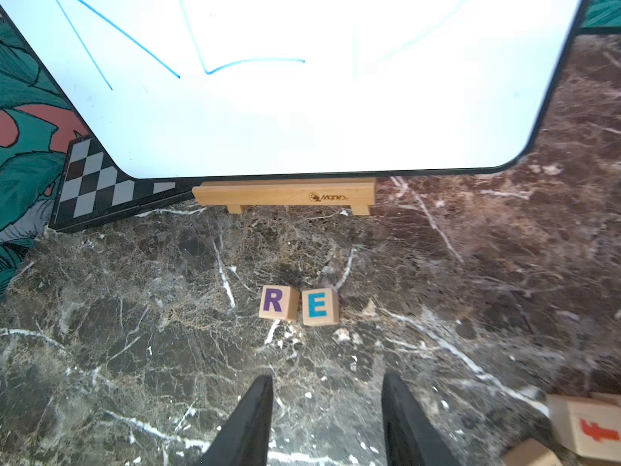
If I'm looking through this camera, how far away is the spot at 413,145?
Approximately 216 mm.
is the spot at 571,160 closer than 100 mm to the camera
No.
So how much further back is the spot at 17,204 than the spot at 193,242, then?
Approximately 101 mm.
